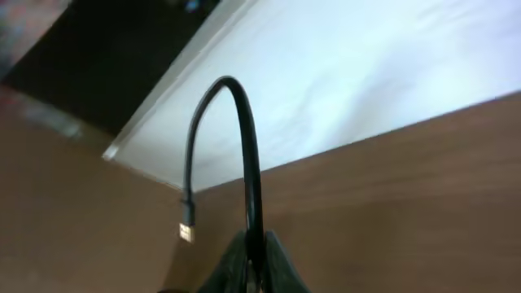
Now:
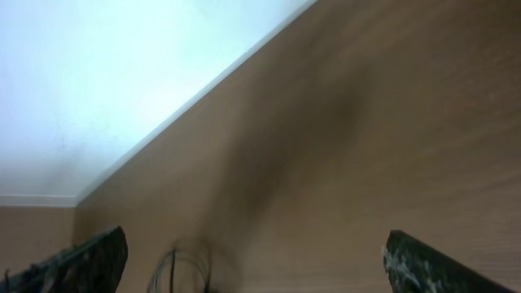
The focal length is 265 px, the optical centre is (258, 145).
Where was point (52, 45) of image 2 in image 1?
[274, 69]
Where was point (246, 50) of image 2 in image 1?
[454, 110]
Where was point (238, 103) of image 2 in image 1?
[434, 164]
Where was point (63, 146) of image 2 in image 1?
[213, 153]
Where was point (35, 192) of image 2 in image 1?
[163, 182]
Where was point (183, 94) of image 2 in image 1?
[354, 136]
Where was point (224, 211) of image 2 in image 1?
[396, 280]
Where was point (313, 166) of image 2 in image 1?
out of view
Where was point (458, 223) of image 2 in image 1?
out of view
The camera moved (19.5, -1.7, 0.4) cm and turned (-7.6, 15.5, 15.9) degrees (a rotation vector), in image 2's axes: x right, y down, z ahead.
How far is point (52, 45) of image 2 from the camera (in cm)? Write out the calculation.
Match in image 1: (274, 69)
Lens distortion: small
Without the rotation = (274, 69) rotated by (7.6, -15.5, -15.9) degrees = (173, 35)
Parallax in x = 173 - 52 = 121 px
Pixels from centre = 173 - 258 = -85 px
Depth = (focal length · move right - pixels from centre · move ahead) / parallax = (265 · 19.5 - (-85) · 0.4) / 121 = (5167.5 - (-34)) / 121 = 5201.5 / 121 = 43.0 cm
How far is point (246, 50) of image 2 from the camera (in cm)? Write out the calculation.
Match in image 1: (454, 110)
Lens distortion: small
Without the rotation = (454, 110) rotated by (7.6, -15.5, -15.9) degrees = (346, 43)
Parallax in x = 346 - 246 = 100 px
Pixels from centre = 346 - 258 = 88 px
Depth = (focal length · move right - pixels from centre · move ahead) / parallax = (265 · 19.5 - 88 · 0.4) / 100 = (5167.5 - 35.2) / 100 = 5132.3 / 100 = 51.3 cm
